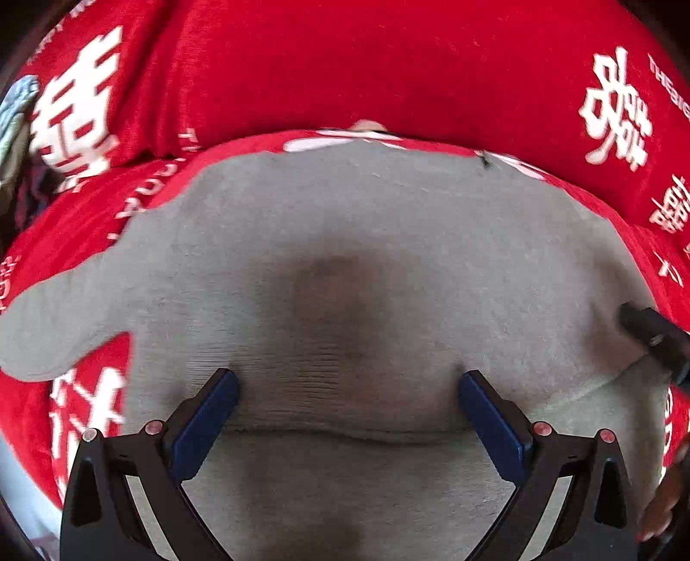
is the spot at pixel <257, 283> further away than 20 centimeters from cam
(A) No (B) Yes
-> (A)
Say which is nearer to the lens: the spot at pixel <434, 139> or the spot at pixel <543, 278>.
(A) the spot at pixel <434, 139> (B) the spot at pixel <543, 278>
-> (B)
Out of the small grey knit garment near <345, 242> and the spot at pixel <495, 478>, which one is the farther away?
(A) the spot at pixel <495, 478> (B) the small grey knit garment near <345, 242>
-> (B)
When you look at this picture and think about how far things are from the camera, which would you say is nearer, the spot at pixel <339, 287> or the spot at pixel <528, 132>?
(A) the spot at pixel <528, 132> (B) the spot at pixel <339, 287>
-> (B)
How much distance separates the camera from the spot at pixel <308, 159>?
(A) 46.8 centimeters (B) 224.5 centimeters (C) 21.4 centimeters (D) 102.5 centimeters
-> (C)
